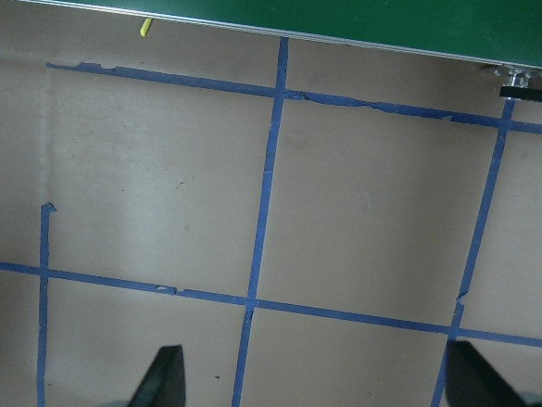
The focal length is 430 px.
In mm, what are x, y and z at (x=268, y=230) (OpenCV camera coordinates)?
(-3, 30, 483)

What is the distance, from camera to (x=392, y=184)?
46.3cm

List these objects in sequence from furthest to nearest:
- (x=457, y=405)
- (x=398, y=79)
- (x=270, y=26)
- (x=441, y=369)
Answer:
(x=441, y=369), (x=398, y=79), (x=270, y=26), (x=457, y=405)

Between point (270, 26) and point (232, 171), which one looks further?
point (232, 171)

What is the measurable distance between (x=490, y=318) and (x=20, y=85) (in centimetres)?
58.4

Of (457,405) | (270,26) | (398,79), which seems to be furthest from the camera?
(398,79)

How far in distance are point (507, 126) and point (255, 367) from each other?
394 mm

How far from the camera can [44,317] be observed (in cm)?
52.4

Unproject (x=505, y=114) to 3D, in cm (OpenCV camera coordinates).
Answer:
(24.5, -9.3, 43.9)

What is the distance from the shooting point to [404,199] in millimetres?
465

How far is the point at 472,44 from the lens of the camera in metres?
0.354

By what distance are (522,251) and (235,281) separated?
0.324 meters

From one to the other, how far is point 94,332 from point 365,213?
35.3cm

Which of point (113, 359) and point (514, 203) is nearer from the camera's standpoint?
point (514, 203)

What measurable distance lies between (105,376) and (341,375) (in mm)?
290

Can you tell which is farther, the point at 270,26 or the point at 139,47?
the point at 139,47

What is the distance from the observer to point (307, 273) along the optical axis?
491 millimetres

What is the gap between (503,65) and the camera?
14.09 inches

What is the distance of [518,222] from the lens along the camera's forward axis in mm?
463

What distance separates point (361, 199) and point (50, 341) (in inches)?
16.21

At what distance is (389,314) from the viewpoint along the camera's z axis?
1.627ft

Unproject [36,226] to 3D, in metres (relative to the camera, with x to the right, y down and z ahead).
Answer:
(-0.269, 0.027, 0.499)

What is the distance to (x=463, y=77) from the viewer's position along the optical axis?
0.434 m
